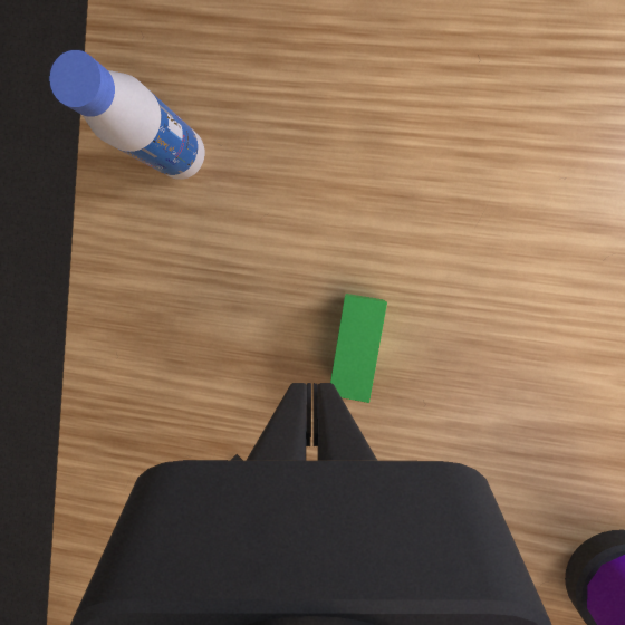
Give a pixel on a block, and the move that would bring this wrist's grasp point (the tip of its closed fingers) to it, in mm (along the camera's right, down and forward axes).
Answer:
(358, 346), offset (35, -8, 126)

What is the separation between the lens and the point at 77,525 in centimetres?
39.0

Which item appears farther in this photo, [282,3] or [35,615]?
[35,615]

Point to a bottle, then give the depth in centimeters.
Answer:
[126, 115], 24.3 centimeters

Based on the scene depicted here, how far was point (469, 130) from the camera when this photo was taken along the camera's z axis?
0.319 metres

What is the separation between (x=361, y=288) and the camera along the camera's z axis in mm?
340

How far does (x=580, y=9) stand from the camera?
303mm

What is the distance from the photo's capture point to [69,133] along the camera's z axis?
1088mm

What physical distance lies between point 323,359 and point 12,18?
1381 millimetres

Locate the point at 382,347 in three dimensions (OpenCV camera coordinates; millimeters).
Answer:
(60, 30, 342)

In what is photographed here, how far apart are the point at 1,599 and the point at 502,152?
5.820 ft

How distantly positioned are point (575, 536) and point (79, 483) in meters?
0.450

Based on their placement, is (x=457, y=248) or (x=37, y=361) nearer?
(x=457, y=248)

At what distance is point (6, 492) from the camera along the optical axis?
3.957ft

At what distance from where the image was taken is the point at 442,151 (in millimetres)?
323

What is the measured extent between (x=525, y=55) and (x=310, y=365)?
0.301m

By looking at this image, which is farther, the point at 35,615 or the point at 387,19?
the point at 35,615

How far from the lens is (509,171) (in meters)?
0.319

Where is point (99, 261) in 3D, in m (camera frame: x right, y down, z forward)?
(-0.194, -0.046, 0.364)
